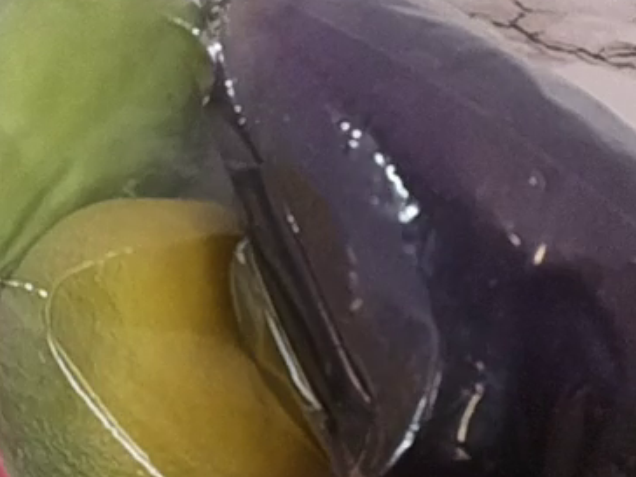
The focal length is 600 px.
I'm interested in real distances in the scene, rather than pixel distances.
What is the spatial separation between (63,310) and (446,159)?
2.84 inches

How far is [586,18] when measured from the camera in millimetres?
148

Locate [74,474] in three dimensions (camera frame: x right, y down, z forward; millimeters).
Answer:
(-43, 41, 95)

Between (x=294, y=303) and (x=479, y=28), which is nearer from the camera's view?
(x=294, y=303)

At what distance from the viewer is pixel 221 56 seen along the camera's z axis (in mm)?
128

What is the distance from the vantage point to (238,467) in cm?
9.6

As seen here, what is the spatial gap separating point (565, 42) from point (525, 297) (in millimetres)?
86

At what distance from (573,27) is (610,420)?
10.6cm

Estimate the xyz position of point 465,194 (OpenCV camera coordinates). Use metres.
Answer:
(0.026, -0.008, 0.104)

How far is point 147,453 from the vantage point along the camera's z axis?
0.304ft

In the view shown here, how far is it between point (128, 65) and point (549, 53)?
0.106m

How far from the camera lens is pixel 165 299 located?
9.7 cm

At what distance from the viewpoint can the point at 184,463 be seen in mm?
93

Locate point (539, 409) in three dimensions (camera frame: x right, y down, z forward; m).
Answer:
(0.039, 0.029, 0.096)

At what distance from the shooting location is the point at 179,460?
93 mm

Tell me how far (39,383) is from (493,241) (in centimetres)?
8.4

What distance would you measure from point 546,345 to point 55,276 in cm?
8.6

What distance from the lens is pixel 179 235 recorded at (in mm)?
101

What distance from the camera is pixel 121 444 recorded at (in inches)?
3.67
